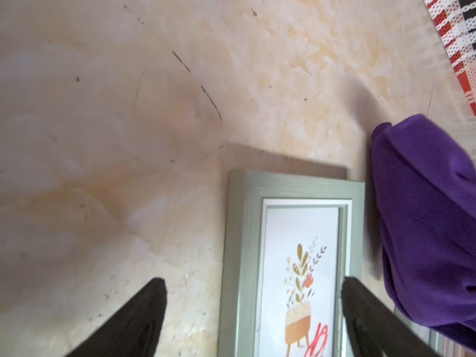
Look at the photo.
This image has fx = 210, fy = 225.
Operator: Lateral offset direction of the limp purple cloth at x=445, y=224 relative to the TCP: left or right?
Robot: right
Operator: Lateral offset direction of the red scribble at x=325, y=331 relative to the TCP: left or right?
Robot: right
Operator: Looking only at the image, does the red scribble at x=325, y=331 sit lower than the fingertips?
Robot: yes
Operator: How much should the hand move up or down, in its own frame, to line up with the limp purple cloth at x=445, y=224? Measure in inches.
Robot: down by 1.5 in
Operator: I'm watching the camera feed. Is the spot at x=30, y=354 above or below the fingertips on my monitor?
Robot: below
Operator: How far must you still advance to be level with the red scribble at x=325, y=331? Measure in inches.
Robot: around 1.9 in
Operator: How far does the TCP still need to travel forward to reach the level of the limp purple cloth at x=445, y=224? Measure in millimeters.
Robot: around 86 mm
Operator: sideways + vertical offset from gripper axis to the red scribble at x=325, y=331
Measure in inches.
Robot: right by 2.8 in, down by 5.1 in
